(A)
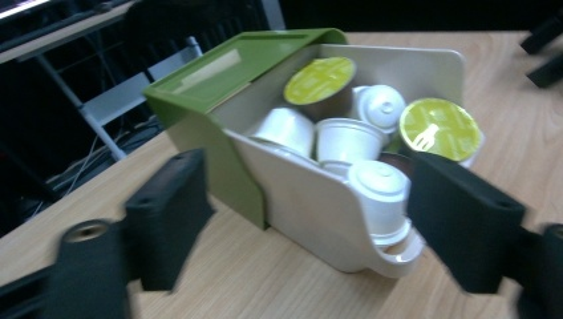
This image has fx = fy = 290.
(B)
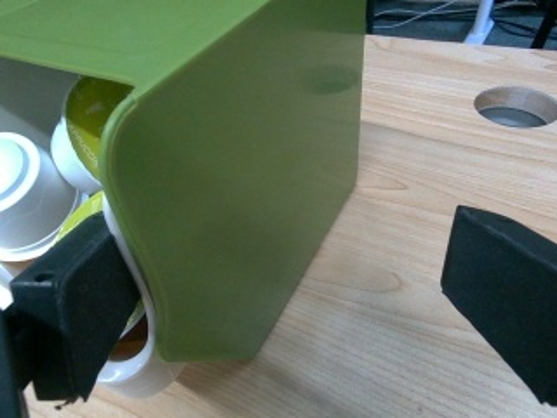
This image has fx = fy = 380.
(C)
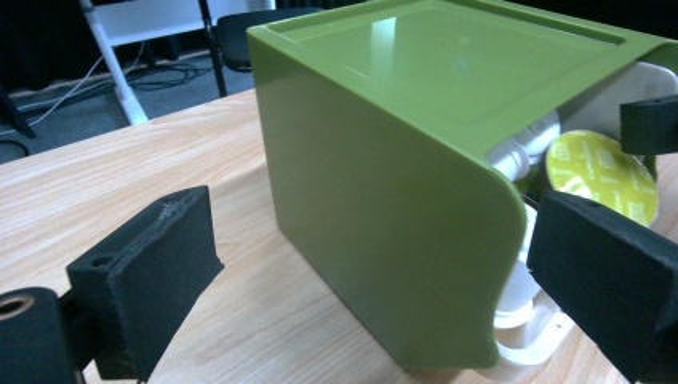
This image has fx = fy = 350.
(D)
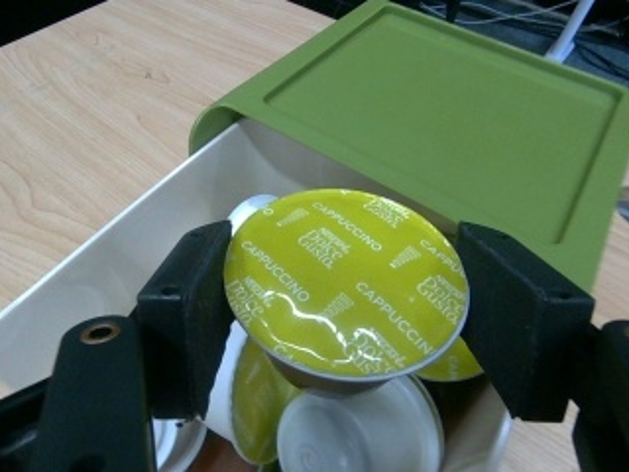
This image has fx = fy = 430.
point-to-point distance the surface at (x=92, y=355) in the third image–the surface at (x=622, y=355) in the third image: 3.8 in
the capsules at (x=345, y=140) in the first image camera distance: 7.5 in
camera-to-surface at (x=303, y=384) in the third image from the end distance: 6.1 in
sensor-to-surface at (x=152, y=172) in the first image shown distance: 15.8 in
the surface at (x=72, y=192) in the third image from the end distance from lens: 6.1 in
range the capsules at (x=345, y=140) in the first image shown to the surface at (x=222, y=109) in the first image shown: 3.6 in
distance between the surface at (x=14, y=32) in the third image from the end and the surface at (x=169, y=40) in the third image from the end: 1.7 in
